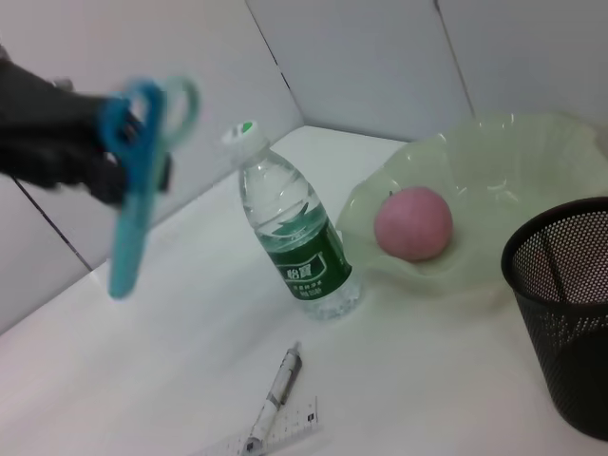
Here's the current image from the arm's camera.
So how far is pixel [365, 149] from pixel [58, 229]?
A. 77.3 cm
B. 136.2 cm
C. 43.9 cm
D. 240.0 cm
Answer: C.
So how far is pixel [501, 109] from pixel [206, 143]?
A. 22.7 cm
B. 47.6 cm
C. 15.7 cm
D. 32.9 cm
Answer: B.
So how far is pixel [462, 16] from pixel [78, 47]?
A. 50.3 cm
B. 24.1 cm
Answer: A.
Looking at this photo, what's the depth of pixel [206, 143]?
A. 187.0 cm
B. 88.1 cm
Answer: B.
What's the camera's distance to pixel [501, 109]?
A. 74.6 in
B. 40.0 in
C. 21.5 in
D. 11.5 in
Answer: C.
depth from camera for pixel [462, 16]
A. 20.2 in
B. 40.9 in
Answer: A.
